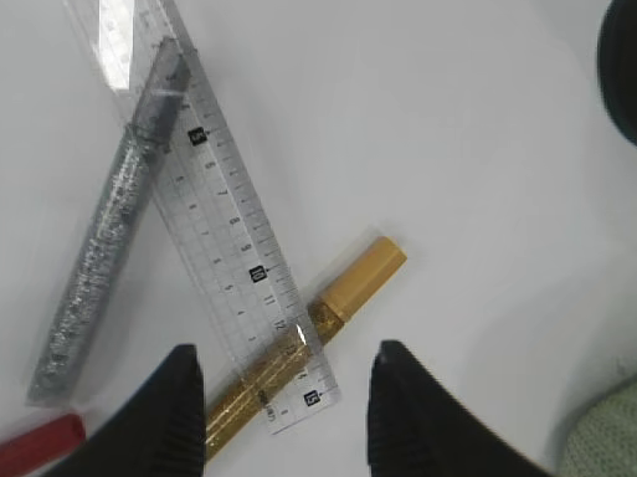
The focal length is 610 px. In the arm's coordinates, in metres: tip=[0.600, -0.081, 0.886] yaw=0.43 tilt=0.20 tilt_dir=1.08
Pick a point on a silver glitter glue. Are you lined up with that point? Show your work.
Silver glitter glue: pixel (127, 190)
Where the gripper would land: (235, 226)
Gap right in the image ≈ -0.035 m
Gap up in the image ≈ 0.014 m
Image right, in the arm's axes = (cos(yaw), sin(yaw)) = (cos(0.43), sin(0.43)) = (0.909, 0.417)
Image up, in the arm's axes = (-sin(yaw), cos(yaw)) = (-0.417, 0.909)
Move = gap right × image right + gap up × image up = -0.035 × (0.909, 0.417) + 0.014 × (-0.417, 0.909) = (-0.038, -0.002) m
Target = tip + move = (0.600, -0.081) + (-0.038, -0.002) = (0.562, -0.083) m
Distance to move = √((-0.038)² + (-0.002)²) = 0.038 m
Lined up (within 0.02 m)? 0.038 ≥ 0.02, so no
